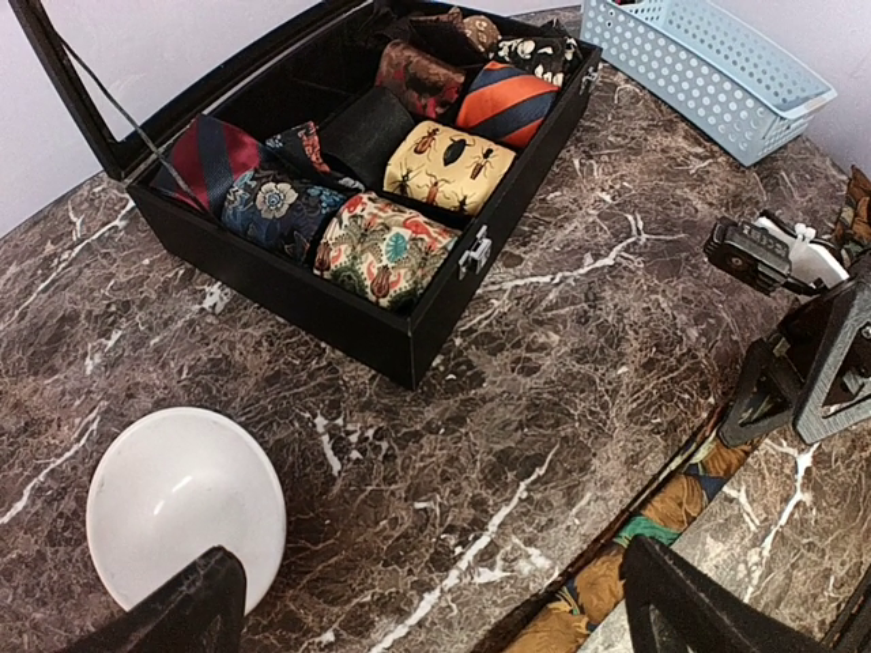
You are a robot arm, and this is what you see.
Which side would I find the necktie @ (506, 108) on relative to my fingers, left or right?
Right.
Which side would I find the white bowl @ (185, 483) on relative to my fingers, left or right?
Left.
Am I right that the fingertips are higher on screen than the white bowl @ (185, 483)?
No.
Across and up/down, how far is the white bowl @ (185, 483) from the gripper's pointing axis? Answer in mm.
Left by 141 mm and down by 91 mm.
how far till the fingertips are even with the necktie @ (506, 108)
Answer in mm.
Roughly 291 mm.
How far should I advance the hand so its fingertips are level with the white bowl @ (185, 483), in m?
Roughly 0.116 m.
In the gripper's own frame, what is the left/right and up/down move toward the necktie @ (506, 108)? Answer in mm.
Right by 57 mm and up by 107 mm.
